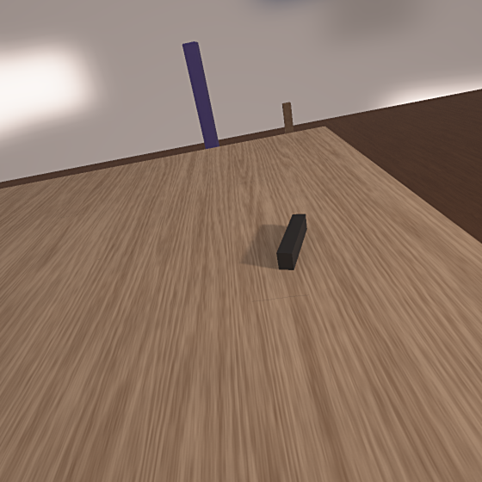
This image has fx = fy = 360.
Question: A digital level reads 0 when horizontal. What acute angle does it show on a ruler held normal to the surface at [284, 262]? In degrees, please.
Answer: 0 deg

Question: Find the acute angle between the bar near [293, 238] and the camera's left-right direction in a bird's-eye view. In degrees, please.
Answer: 72 deg

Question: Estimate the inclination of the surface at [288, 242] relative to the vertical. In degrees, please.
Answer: 90 deg

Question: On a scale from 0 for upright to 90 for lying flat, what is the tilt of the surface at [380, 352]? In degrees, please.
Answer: 90 deg

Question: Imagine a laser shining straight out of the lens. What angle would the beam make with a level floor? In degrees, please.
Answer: 29 deg

